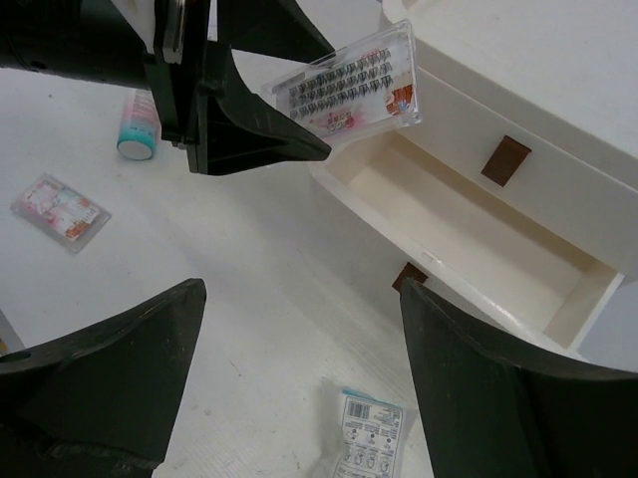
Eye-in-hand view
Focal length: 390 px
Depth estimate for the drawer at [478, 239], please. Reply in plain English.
Roughly 0.363 meters.

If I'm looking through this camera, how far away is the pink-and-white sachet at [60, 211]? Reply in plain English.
Maybe 0.486 meters.

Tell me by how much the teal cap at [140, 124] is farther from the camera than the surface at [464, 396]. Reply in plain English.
Around 0.415 meters deeper.

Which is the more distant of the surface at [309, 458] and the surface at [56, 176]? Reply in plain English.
The surface at [56, 176].

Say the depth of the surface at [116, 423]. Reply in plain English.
The surface at [116, 423] sits about 0.086 meters away.

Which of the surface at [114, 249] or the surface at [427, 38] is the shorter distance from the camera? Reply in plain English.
The surface at [427, 38], it seems.

